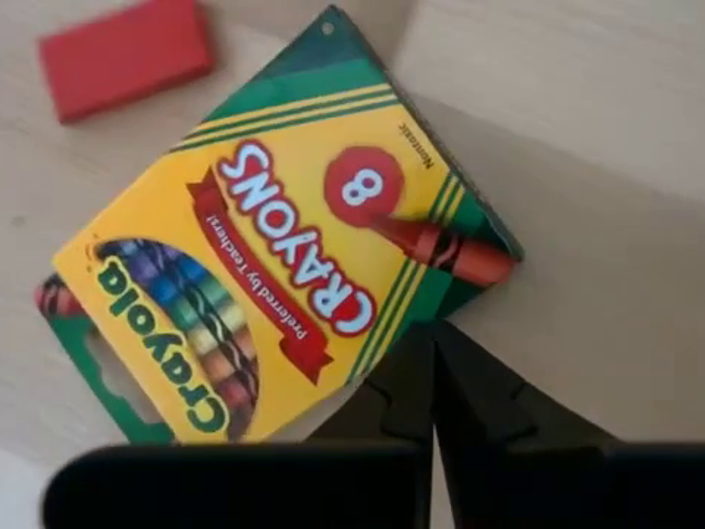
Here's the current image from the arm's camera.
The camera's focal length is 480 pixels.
Query: Which is nearest the camera out of the spot at [469, 344] and the spot at [60, 375]? Use a full sentence.
Result: Between the spot at [469, 344] and the spot at [60, 375], the one that comes first in depth is the spot at [469, 344].
Query: Which is nearest the camera out of the spot at [664, 257] and the spot at [171, 80]? Use a full sentence.
Result: Between the spot at [664, 257] and the spot at [171, 80], the one that comes first in depth is the spot at [664, 257].
Query: Which is nearest the camera out of the spot at [43, 83] and the spot at [494, 312]? Use a full sentence.
Result: Between the spot at [43, 83] and the spot at [494, 312], the one that comes first in depth is the spot at [494, 312].
